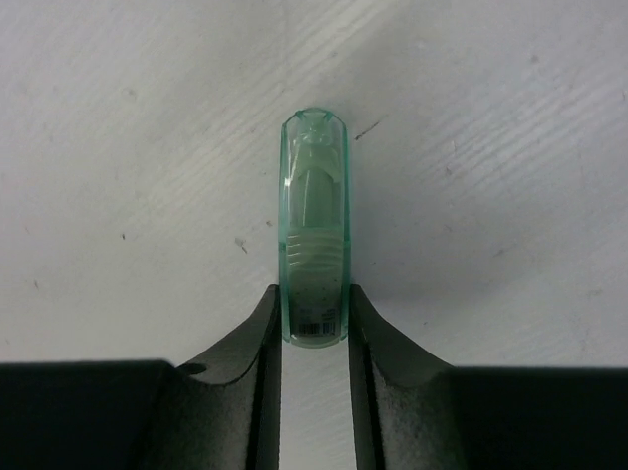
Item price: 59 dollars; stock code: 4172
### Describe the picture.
A translucent green, elongated plastic object with a barcode near one end sits between two black gripper fingers, above a scuffed whitish surface.

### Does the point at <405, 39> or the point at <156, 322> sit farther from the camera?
The point at <156, 322>

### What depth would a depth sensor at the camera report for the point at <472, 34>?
111 millimeters

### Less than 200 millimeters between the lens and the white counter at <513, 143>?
Yes

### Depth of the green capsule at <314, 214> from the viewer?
126 millimeters

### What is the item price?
The item price is 59 dollars.

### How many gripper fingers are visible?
Two

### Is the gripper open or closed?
Partly open, around an object

